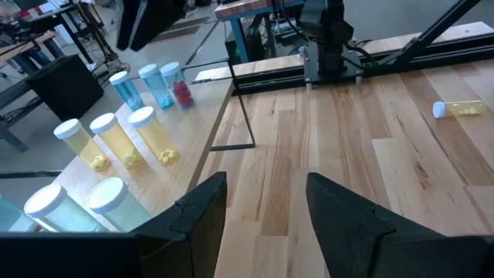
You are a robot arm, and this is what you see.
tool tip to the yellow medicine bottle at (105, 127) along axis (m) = 0.143
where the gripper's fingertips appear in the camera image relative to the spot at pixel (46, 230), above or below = above
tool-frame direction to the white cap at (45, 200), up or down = down
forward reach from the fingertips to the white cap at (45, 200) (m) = 0.058
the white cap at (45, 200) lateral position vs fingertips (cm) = left by 15.9
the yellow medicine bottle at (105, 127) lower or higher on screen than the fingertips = higher
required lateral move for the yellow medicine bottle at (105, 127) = left
